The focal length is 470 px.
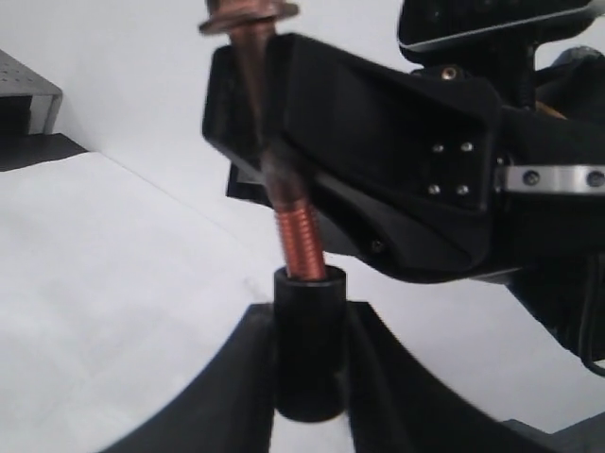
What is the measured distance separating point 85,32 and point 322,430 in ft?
2.142

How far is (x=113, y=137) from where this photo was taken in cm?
76.0

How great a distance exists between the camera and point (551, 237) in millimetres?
137

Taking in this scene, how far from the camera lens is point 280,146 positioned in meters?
0.100

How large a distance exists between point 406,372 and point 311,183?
0.151 ft

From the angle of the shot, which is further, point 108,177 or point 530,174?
point 108,177

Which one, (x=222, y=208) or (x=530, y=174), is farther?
(x=222, y=208)

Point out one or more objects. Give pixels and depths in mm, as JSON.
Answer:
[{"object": "black sleeve", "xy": [309, 354], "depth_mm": 104}, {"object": "bolt", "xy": [285, 227], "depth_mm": 106}]

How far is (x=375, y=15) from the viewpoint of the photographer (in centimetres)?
58.4

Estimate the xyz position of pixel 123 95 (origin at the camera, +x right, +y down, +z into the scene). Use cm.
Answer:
(-28.0, -17.3, 73.2)

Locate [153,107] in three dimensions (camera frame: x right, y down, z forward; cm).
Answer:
(-23.0, -15.3, 72.2)

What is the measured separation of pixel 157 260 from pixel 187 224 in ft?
0.394

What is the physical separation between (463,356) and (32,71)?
81.8 cm

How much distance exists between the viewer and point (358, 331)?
97 millimetres

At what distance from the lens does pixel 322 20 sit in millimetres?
603

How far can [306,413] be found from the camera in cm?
10.5

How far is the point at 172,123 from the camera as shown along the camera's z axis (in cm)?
72.1

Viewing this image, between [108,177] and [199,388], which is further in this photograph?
[108,177]
